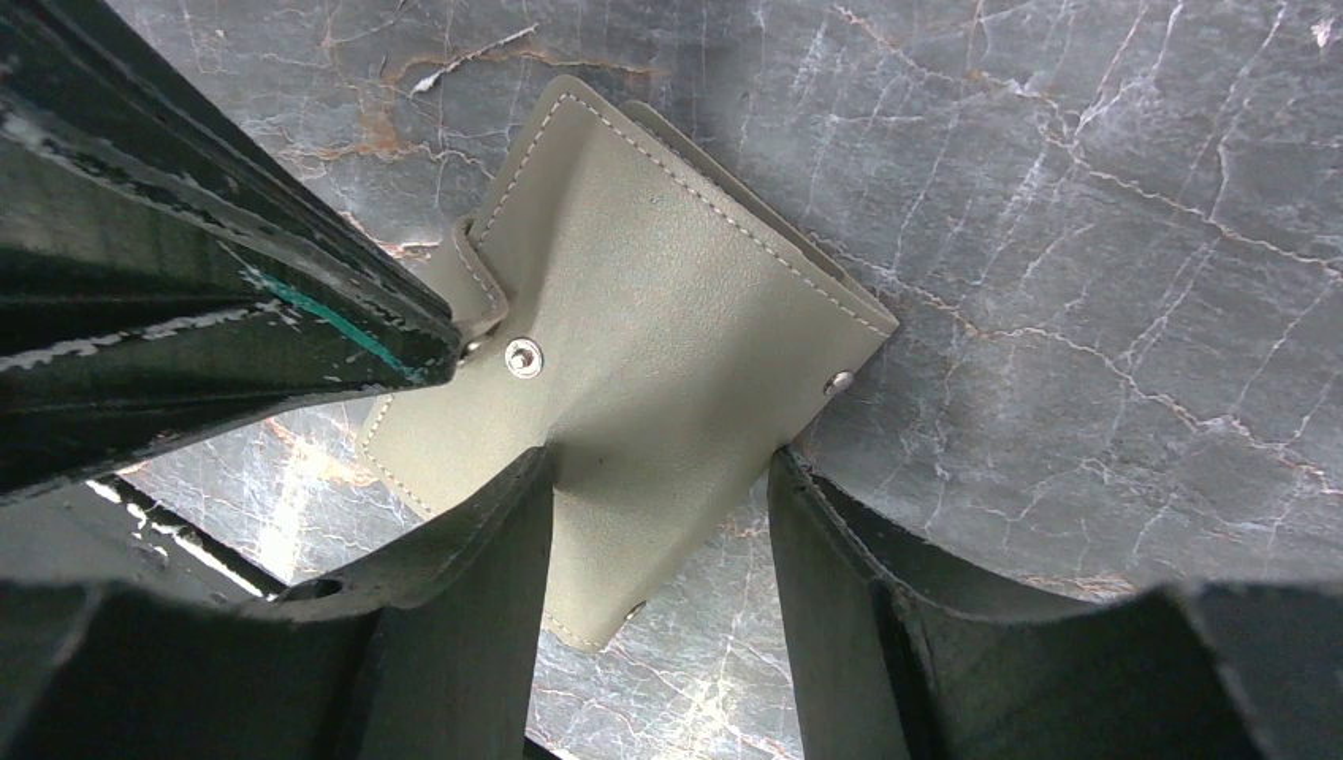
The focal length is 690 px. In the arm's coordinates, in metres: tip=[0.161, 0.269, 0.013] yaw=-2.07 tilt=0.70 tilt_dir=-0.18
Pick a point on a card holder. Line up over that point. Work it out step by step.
Card holder: at (673, 331)
Going straight down, the gripper lands at: (660, 459)
Gap right in the image ≈ 0.005 m
Gap up in the image ≈ 0.029 m
Image right, in the arm's axes = (cos(yaw), sin(yaw)) = (cos(-2.07), sin(-2.07)) = (-0.479, -0.878)
Image up, in the arm's axes = (-sin(yaw), cos(yaw)) = (0.878, -0.479)
Move = gap right · image right + gap up · image up = 0.005 · (-0.479, -0.878) + 0.029 · (0.878, -0.479) = (0.023, -0.018) m
Target = tip + move = (0.161, 0.269) + (0.023, -0.018) = (0.184, 0.251) m
Distance to move = √(0.023² + (-0.018)²) = 0.029 m
Already lined up (within 0.02 m)? 0.029 ≥ 0.02, so no
